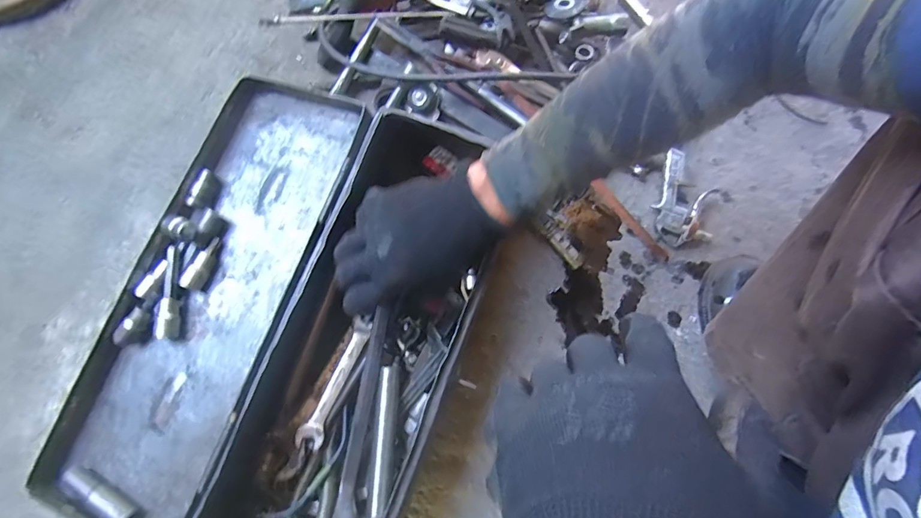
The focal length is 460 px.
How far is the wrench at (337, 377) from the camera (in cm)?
48.2
